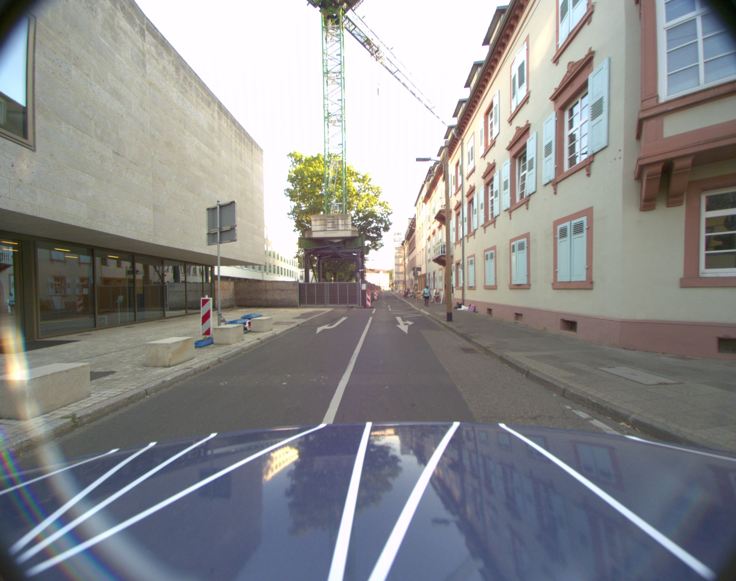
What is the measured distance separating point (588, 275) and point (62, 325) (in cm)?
2107

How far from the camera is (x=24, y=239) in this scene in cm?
693

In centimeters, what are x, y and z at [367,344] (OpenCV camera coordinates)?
(-5, 152, 762)

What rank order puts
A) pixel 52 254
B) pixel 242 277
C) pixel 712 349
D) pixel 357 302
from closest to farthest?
1. pixel 712 349
2. pixel 52 254
3. pixel 357 302
4. pixel 242 277

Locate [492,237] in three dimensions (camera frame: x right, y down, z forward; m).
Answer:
(5.65, -2.57, 11.84)

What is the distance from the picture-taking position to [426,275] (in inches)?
1188

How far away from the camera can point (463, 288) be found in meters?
16.2

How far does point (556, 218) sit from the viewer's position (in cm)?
747

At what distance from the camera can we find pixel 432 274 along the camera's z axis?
2691cm

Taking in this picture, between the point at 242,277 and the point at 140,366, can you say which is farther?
the point at 242,277

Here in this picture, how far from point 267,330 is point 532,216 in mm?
9876

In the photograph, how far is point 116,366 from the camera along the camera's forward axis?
18.1 ft

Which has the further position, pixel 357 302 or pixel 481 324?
pixel 357 302

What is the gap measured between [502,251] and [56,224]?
13676 millimetres

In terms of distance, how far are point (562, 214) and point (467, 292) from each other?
8765 mm

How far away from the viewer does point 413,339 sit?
839cm

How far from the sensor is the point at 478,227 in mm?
13649

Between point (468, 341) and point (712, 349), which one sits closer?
point (712, 349)

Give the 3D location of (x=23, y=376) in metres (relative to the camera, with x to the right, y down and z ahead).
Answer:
(-6.51, 1.56, 4.86)

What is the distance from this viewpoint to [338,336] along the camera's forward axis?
29.7 ft

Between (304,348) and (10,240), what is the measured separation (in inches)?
318

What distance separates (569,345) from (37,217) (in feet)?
41.4

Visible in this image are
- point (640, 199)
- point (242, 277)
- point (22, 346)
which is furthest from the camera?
point (242, 277)
